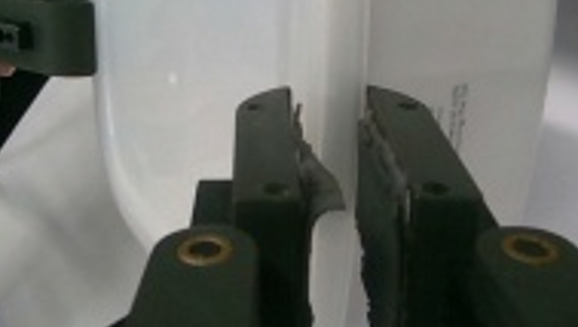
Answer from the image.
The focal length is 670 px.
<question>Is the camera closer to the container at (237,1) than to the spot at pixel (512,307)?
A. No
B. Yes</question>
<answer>A.</answer>
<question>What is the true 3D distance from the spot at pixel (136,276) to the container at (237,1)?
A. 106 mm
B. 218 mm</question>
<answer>B.</answer>
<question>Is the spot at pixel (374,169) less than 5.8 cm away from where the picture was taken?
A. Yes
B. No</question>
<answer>B.</answer>
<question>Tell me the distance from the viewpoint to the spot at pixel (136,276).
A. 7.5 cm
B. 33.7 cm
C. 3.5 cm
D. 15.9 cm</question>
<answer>B.</answer>
